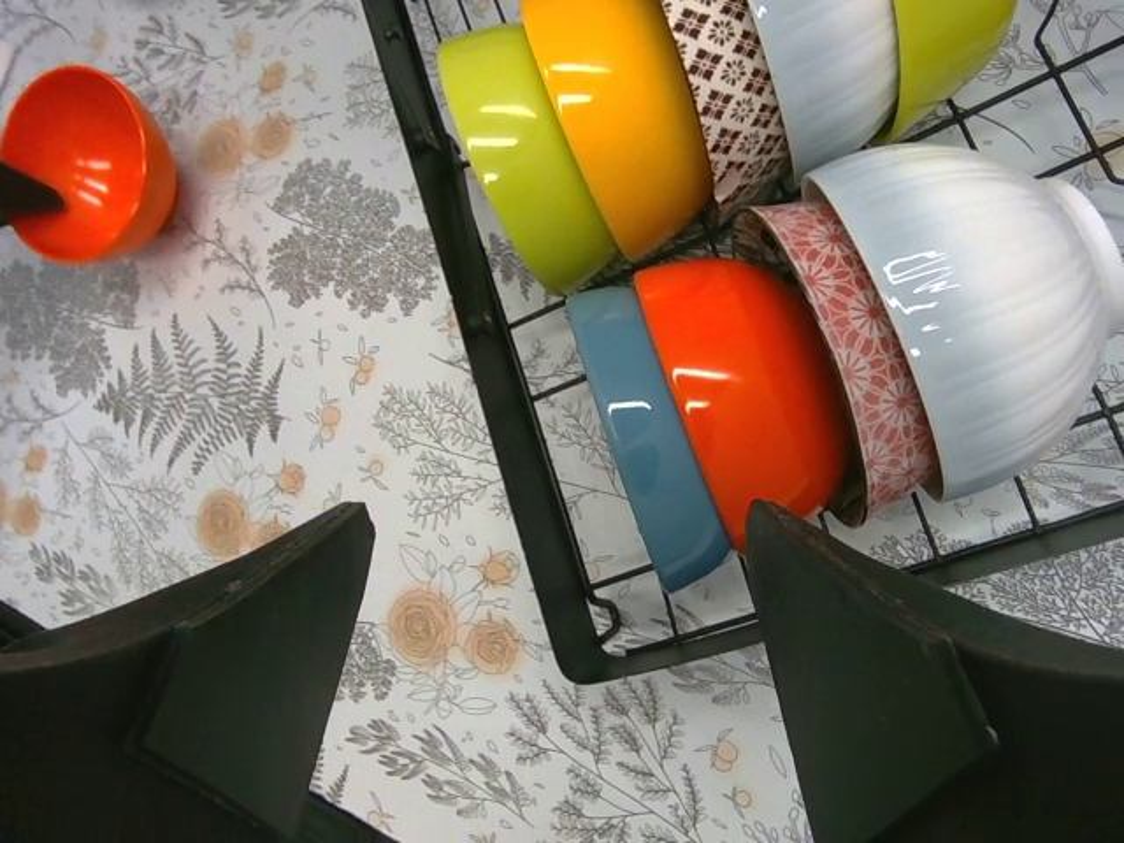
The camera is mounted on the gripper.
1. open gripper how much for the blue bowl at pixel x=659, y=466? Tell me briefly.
The estimated width of the blue bowl at pixel x=659, y=466 is 2.2 cm.
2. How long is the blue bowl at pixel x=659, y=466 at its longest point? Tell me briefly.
Taking its longest dimension, the blue bowl at pixel x=659, y=466 measures about 10.2 cm.
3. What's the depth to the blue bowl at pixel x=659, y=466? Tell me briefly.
The depth of the blue bowl at pixel x=659, y=466 is 20.6 cm.
